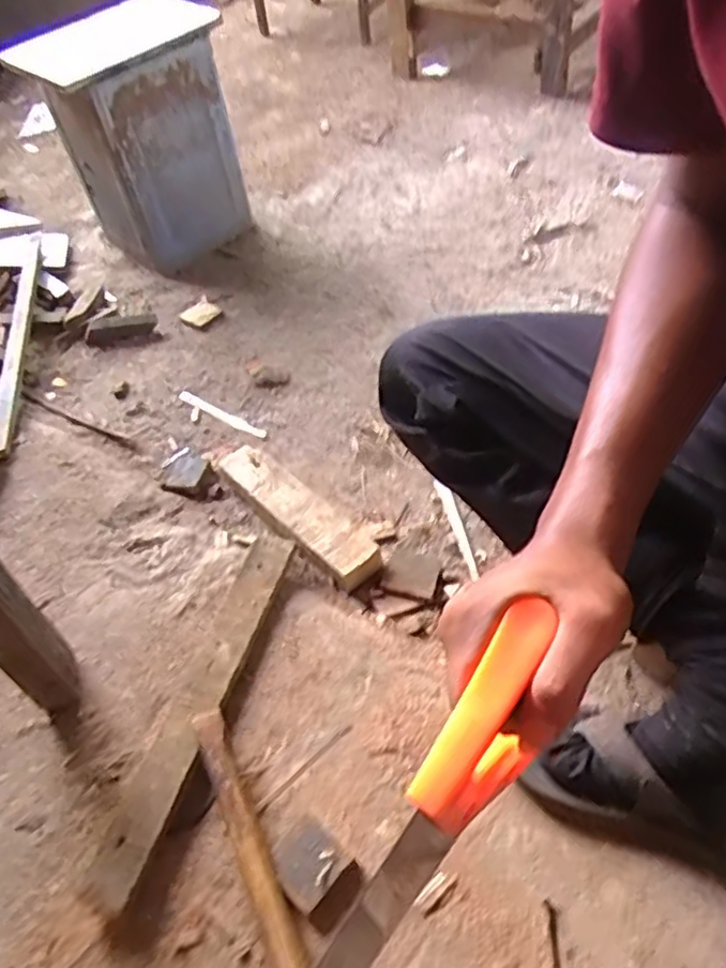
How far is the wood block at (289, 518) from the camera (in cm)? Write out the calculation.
Endpoints: (232, 451), (373, 575)
Physical span ≈ 23.5 cm
Apparent span = sqrt((373 - 232)^2 + (575 - 451)^2) = 188 px
Focal length ≈ 690 px
Distance from the camera = focal length * physical span / apparent span = 690 * 23.5 / 188 = 86.2 cm
